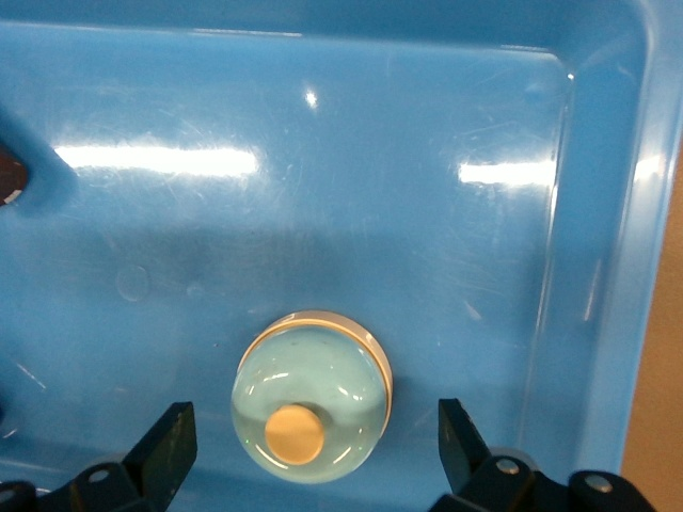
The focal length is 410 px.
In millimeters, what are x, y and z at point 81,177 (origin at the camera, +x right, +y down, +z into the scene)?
(-115, -35, 180)

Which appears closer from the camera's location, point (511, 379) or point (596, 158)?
point (596, 158)

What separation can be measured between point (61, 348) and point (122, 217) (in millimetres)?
70

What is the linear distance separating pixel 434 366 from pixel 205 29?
16.6 centimetres

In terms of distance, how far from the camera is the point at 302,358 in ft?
0.47

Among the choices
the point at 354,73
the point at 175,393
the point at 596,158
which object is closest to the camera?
the point at 596,158

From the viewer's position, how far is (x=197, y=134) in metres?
0.17

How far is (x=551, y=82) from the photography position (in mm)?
153

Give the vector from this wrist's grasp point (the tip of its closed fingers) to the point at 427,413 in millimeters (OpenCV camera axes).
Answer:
(46, 5, 8)

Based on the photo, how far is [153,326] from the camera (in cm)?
18.4

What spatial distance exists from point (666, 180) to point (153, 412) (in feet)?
0.72

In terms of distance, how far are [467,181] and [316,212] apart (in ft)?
0.20

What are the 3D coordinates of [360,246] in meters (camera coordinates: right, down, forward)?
(0.007, -0.004, 0.168)

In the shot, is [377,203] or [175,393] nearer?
[377,203]

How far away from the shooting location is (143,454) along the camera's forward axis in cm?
11.4

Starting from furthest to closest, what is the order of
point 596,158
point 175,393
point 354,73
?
point 175,393 > point 354,73 > point 596,158

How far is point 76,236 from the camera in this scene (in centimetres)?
18.3

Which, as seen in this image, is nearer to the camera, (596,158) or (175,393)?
(596,158)

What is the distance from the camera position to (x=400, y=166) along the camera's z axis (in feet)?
0.53

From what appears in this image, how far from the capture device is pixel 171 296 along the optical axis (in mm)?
181

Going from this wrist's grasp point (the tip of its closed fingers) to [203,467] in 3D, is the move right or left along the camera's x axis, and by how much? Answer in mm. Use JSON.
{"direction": "left", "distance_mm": 54}

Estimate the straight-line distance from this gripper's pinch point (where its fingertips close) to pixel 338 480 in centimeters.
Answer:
4.3

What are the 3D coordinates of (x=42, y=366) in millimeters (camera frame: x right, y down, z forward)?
(-143, 51, 193)

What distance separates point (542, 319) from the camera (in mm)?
160

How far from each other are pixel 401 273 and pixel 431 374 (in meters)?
0.04

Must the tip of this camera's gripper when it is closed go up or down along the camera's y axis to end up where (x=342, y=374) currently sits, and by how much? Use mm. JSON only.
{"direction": "up", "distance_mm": 20}

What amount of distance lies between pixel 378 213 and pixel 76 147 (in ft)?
0.44
